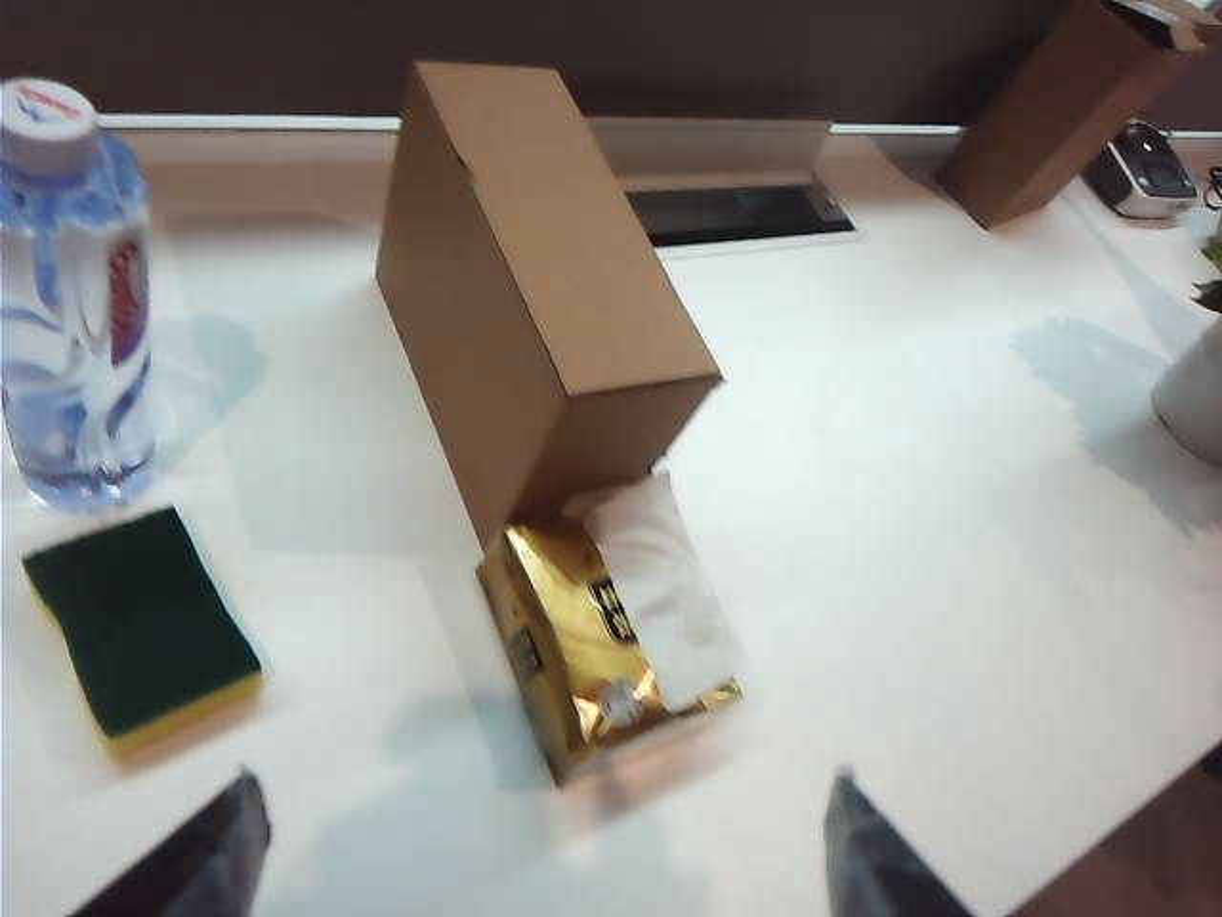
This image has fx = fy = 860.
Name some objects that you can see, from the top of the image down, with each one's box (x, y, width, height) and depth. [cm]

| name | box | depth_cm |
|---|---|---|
| brown cardboard box | [938, 0, 255, 227] | 86.2 |
| brown cardboard box | [378, 63, 342, 481] | 40.3 |
| clear plastic water bottle | [0, 78, 155, 434] | 32.9 |
| black white electronic device | [1085, 120, 112, 98] | 116.7 |
| green yellow sponge | [23, 508, 239, 245] | 40.7 |
| gold tissue pack | [479, 520, 262, 265] | 44.7 |

